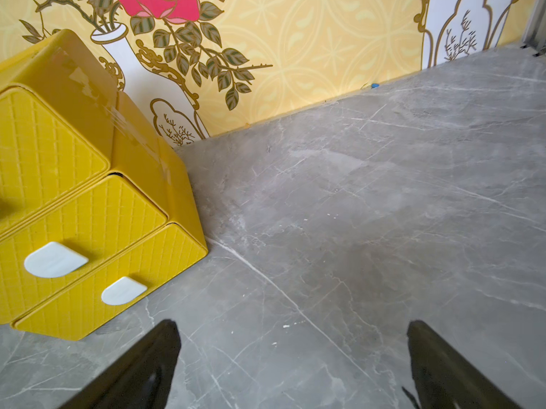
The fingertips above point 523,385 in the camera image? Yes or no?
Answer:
yes
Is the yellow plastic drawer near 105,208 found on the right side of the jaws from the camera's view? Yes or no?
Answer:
no
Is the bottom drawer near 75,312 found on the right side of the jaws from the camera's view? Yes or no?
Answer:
no
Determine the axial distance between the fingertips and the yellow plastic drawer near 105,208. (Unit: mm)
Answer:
129mm
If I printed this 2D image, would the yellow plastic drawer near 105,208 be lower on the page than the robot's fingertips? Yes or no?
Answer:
no
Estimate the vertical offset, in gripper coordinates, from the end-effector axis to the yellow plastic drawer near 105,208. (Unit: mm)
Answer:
down by 21mm
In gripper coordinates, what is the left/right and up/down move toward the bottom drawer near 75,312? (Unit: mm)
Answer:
left by 239mm and down by 141mm
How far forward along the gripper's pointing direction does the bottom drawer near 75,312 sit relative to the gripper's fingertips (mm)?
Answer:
122mm
